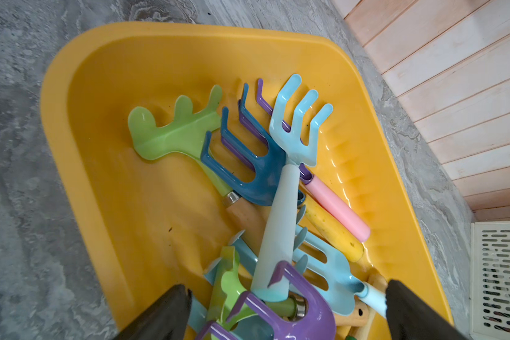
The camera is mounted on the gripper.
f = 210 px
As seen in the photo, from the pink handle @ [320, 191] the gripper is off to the left.
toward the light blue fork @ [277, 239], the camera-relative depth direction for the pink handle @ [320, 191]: closer
